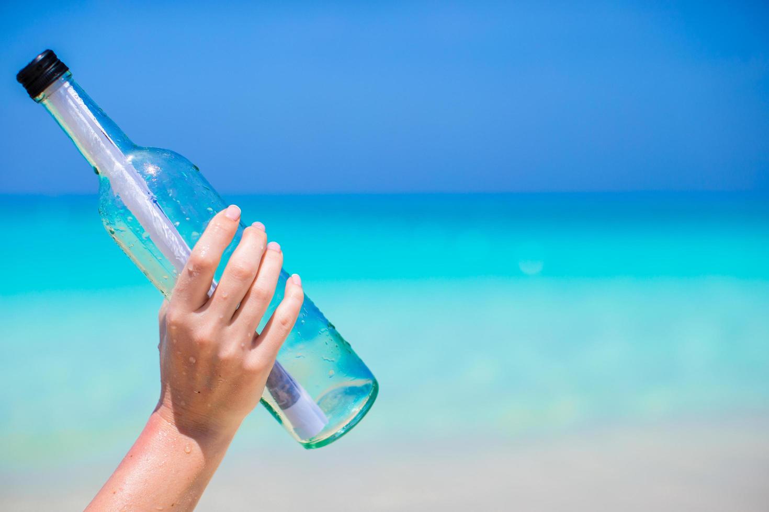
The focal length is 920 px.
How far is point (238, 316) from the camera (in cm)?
48.6
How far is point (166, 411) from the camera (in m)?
0.50
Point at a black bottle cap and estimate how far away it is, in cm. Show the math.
Position in the image: (41, 73)
Edges: (24, 86), (59, 60)
Size in pixels = sqrt((59 - 24)^2 + (86 - 60)^2) = 44 px
Physical size ≈ 2.7 cm
Distance from the camera = focal length * physical size / size in pixels = 920 * 2.7 / 44 = 56.5 cm
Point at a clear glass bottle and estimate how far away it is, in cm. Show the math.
Position in the image: (173, 225)
Edges: (29, 65), (352, 425)
Size in pixels = sqrt((352 - 29)^2 + (425 - 65)^2) = 484 px
Physical size ≈ 31.9 cm
Distance from the camera = focal length * physical size / size in pixels = 920 * 31.9 / 484 = 60.6 cm
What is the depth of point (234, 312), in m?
0.49
